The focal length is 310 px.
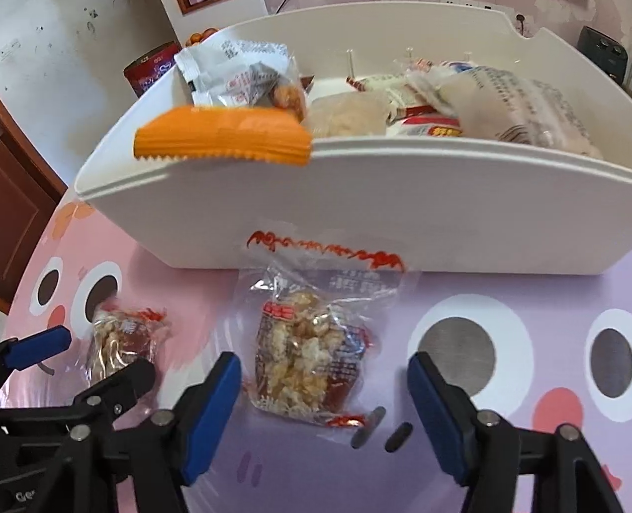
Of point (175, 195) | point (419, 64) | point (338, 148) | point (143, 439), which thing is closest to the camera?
point (143, 439)

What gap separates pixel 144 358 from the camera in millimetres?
144

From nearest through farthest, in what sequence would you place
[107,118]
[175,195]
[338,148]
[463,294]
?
[338,148] → [175,195] → [463,294] → [107,118]

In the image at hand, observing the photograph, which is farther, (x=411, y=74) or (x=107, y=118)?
(x=107, y=118)

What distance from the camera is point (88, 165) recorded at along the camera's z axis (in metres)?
0.128

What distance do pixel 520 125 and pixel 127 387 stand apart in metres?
0.229

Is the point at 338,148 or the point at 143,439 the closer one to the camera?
the point at 143,439

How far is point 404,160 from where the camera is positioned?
0.272 feet

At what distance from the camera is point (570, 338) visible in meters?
0.113

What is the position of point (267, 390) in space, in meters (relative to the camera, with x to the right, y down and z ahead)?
(-0.020, 0.054, 0.113)

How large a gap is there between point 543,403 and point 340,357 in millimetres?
104

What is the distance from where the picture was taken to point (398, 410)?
11.8 centimetres

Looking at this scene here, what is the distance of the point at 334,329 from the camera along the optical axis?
0.352 ft

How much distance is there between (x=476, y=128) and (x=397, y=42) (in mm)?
162

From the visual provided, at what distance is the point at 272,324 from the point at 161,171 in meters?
0.072

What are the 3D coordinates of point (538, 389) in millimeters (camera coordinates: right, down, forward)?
(106, 62, 106)

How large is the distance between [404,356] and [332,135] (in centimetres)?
13.5

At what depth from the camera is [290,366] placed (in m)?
0.108

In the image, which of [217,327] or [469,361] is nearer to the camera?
[469,361]

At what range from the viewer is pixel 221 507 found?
0.343 feet

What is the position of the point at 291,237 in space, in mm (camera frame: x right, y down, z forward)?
(-10, -7, 119)

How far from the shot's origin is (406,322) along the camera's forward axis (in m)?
0.140

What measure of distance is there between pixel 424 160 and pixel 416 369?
0.241 feet
